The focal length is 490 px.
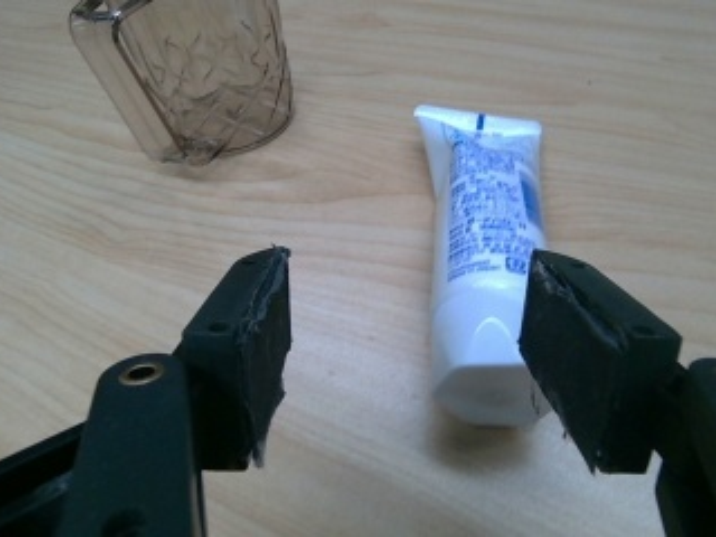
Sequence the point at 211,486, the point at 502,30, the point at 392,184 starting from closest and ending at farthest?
the point at 211,486, the point at 392,184, the point at 502,30

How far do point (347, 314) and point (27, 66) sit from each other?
321mm

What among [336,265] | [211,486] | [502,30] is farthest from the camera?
[502,30]

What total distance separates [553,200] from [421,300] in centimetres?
8.0

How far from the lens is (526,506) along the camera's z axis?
5.50 inches

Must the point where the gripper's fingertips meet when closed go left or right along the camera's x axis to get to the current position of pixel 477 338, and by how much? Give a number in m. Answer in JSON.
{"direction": "right", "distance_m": 0.021}

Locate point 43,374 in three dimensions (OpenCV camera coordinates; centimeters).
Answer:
(-11.7, 4.0, 18.2)

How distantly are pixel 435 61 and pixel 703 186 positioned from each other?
0.541 feet

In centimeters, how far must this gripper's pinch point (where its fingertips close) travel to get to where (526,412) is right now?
5.7

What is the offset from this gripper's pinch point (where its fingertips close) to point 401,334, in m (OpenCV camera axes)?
(0.005, 0.018, 0.066)

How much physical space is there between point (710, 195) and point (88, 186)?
29.5 centimetres

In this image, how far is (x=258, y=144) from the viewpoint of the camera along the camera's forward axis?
0.850 ft

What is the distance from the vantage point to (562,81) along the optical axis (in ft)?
0.896

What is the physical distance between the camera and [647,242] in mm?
194

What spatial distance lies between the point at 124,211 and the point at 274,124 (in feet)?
0.284

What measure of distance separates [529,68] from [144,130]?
21.5cm

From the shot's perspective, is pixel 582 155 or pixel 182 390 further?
pixel 582 155

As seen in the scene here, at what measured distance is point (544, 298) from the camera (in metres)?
0.090

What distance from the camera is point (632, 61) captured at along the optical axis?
280 mm

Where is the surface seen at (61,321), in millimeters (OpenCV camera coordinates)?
(-119, 21, 197)

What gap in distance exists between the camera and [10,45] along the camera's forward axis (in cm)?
36.9

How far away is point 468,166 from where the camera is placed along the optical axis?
0.594ft

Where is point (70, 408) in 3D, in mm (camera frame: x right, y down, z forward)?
(-101, 49, 172)

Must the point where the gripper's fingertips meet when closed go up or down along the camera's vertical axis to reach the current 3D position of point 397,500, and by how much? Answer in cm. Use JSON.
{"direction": "down", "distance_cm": 6.3}

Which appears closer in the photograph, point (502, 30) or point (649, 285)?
point (649, 285)

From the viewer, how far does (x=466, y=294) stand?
0.142 meters

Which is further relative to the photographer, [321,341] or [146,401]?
[321,341]
